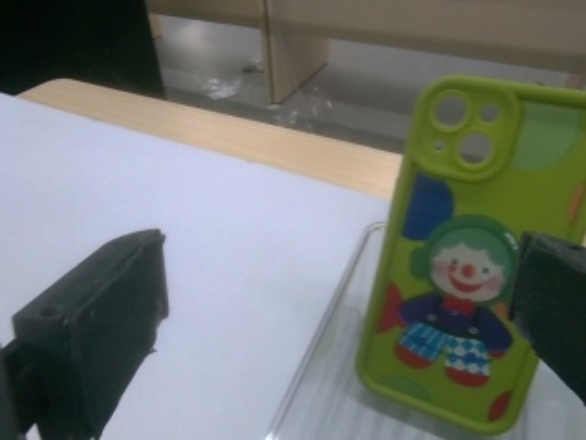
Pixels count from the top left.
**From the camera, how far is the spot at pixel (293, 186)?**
about 0.341 metres

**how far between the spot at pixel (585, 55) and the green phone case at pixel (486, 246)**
about 1.452 metres

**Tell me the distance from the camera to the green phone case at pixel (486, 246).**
about 0.167 metres

